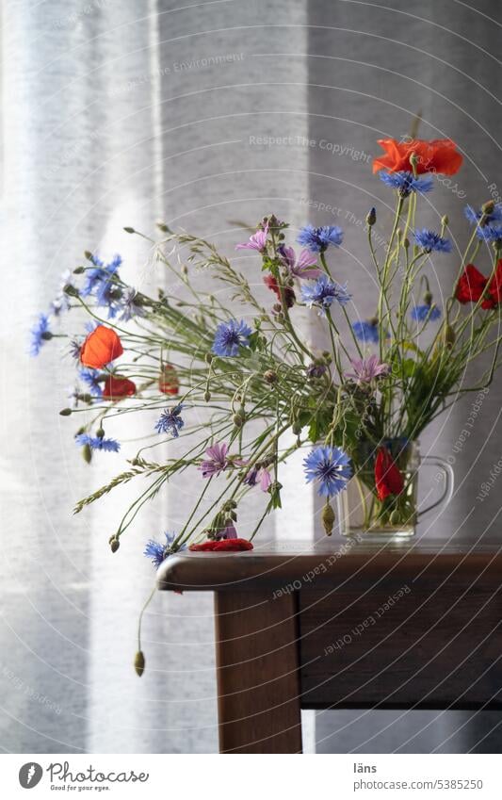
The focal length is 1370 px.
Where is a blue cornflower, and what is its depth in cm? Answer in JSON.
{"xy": [406, 182], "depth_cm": 112.5}
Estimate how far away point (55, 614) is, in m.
1.435
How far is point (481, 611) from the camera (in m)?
1.044
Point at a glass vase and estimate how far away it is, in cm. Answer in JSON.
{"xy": [393, 506], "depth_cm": 116.0}
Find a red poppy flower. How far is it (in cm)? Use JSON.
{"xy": [424, 153], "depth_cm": 113.2}
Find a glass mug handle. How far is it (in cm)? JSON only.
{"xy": [447, 481], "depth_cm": 119.4}
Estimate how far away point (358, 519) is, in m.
1.161
